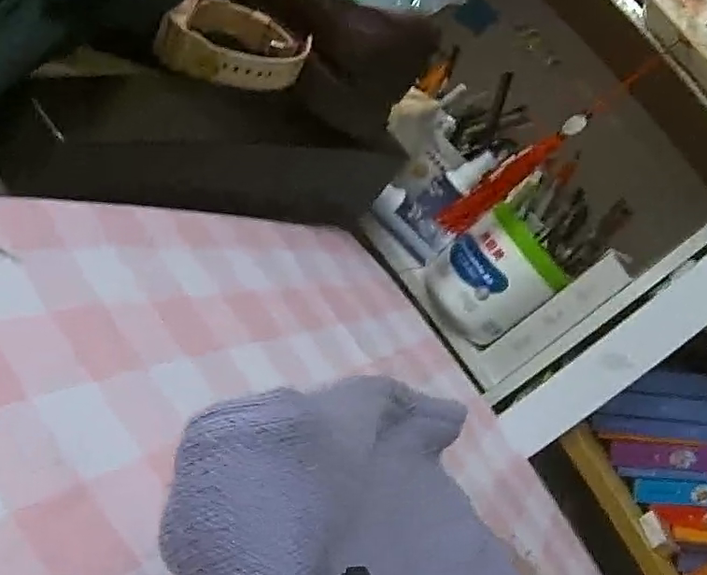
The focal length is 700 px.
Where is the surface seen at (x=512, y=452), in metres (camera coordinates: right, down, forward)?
(0.116, 0.116, 0.484)

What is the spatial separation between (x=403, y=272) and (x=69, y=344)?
430mm

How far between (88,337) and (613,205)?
66.4 centimetres

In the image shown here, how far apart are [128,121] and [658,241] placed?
0.599m

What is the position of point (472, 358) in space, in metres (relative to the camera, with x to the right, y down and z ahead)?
(0.102, 0.059, 0.590)

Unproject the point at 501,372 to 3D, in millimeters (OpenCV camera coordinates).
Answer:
(126, 69, 580)

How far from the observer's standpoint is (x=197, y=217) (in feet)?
1.083

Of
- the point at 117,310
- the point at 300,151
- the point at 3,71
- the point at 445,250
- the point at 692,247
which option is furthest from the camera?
the point at 445,250

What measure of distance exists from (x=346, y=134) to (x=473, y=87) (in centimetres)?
30.4

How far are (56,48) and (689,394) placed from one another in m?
0.536

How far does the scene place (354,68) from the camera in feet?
1.428

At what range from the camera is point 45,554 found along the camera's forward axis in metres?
0.137

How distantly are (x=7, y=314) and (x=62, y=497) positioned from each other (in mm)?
59

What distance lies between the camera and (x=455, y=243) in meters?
0.601

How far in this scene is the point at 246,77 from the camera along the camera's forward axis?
1.246 feet

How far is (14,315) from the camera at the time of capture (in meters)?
0.183

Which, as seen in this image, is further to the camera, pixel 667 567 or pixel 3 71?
pixel 667 567

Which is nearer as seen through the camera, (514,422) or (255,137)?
(255,137)

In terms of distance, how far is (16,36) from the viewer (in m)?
0.261

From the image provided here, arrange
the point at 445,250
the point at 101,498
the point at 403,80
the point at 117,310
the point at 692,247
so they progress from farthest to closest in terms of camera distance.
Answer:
the point at 445,250 → the point at 692,247 → the point at 403,80 → the point at 117,310 → the point at 101,498

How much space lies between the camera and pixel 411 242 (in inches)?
24.45

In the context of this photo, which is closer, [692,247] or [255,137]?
[255,137]

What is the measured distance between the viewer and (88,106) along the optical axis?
291mm
